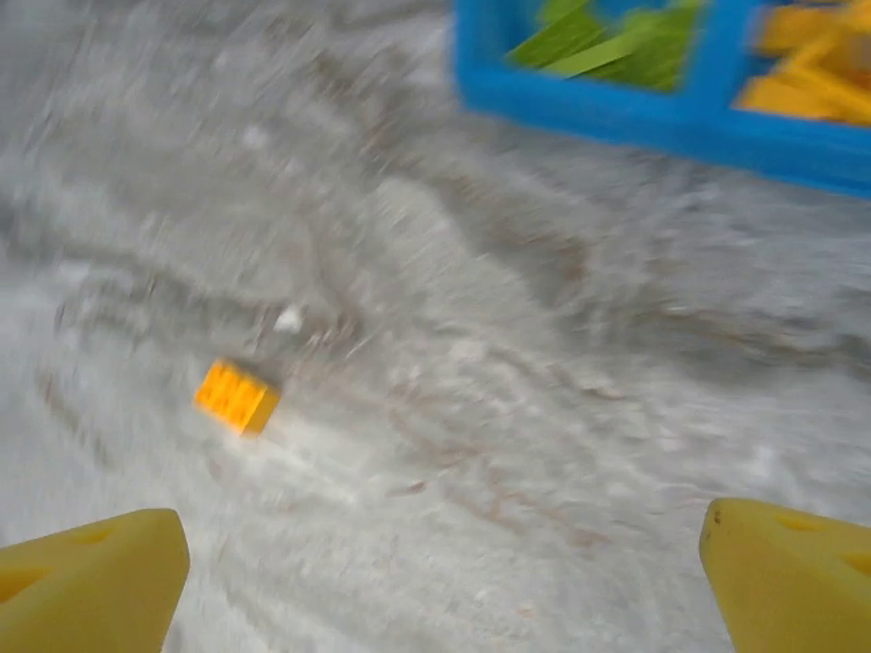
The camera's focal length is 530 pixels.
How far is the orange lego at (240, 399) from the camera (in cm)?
37.0
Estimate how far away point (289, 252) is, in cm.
40.0
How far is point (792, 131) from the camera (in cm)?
26.7
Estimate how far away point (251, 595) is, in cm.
32.0
